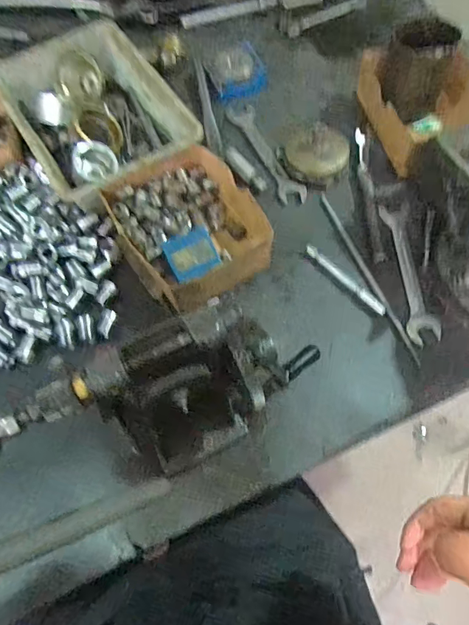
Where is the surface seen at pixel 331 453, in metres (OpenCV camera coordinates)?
(0.091, 0.132, 0.429)

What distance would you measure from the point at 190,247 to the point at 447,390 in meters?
0.302

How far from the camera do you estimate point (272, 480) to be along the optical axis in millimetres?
416

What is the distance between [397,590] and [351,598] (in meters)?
0.454

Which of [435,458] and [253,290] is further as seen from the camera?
[435,458]

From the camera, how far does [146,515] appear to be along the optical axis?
39.7 centimetres

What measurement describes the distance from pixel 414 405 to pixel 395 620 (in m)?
0.624

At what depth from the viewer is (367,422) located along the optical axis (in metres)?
0.437

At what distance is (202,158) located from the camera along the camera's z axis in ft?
1.723

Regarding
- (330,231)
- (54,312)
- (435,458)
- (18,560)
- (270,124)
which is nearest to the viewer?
(18,560)

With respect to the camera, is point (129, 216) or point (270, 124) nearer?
point (129, 216)

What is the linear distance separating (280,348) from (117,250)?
21.2cm

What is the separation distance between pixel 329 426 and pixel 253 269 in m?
0.173

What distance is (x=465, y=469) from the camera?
96.7 cm

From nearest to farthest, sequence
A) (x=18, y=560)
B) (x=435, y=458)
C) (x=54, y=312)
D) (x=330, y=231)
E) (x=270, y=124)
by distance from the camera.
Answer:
(x=18, y=560) → (x=54, y=312) → (x=330, y=231) → (x=270, y=124) → (x=435, y=458)

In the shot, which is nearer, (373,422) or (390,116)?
(373,422)

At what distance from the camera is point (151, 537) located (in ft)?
1.284

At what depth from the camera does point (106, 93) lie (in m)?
0.603

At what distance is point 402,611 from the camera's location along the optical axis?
2.761 feet

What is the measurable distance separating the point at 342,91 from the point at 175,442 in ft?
1.685

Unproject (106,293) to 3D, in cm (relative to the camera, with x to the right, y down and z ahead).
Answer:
(-13.4, -2.0, 48.2)

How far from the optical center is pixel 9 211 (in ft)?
1.616

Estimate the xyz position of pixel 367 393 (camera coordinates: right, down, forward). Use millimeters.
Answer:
(129, 79, 447)
